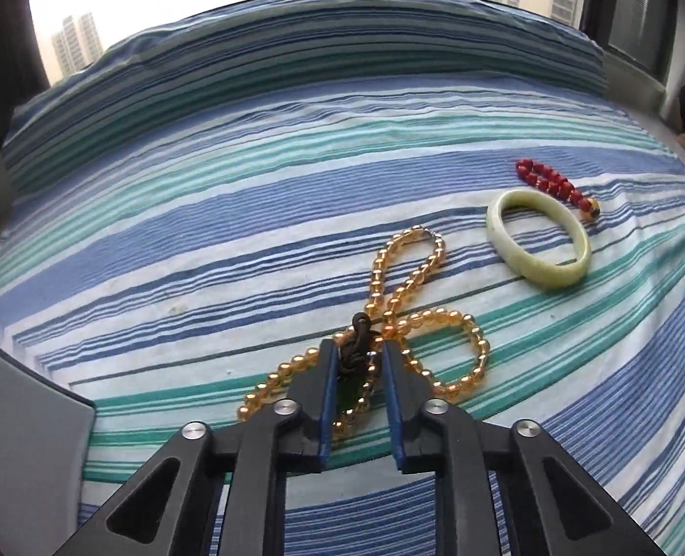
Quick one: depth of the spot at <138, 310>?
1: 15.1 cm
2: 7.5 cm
1: 15.1 cm

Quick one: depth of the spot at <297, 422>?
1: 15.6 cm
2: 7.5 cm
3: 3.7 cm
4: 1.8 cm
2: 7.5 cm

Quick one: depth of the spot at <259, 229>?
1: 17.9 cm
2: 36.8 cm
1: 17.9 cm

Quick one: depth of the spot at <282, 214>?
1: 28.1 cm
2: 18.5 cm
2: 18.5 cm

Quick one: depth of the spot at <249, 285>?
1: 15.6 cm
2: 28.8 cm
1: 15.6 cm

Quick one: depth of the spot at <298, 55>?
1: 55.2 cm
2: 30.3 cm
2: 30.3 cm

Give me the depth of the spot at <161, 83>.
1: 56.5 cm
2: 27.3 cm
2: 27.3 cm

